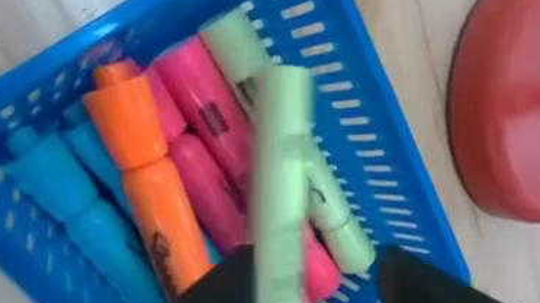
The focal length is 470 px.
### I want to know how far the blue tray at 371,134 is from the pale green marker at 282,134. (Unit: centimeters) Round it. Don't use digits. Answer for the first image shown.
Four centimetres.

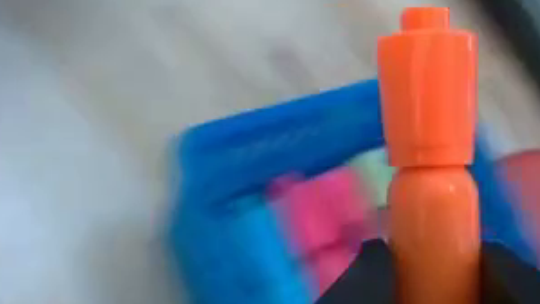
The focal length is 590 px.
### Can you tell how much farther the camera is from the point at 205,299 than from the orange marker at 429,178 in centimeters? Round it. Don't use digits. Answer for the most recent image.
Nine centimetres.

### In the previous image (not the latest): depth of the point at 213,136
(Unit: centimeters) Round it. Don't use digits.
Fifteen centimetres.

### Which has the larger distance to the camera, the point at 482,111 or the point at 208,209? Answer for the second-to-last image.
The point at 482,111.

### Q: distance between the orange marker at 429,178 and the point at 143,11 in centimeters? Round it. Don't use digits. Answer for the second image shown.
Fifteen centimetres.

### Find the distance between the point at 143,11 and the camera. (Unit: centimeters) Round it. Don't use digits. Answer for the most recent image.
Twenty-two centimetres.

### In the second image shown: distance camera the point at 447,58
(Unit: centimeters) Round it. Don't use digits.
Nine centimetres.

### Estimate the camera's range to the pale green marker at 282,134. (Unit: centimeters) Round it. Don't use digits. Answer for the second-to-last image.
Fourteen centimetres.

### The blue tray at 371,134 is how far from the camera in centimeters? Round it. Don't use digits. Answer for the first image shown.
Sixteen centimetres.

